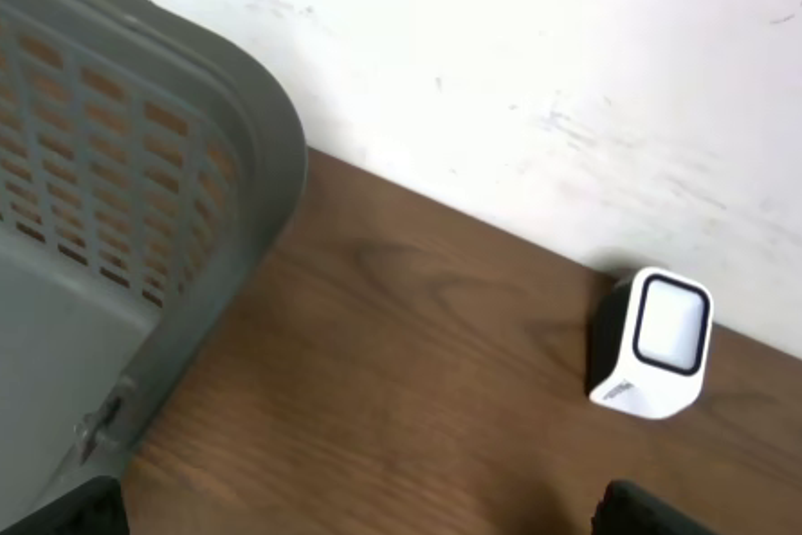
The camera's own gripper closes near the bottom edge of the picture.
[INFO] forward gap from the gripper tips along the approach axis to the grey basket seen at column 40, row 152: 0.310 metres
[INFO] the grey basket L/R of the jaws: left
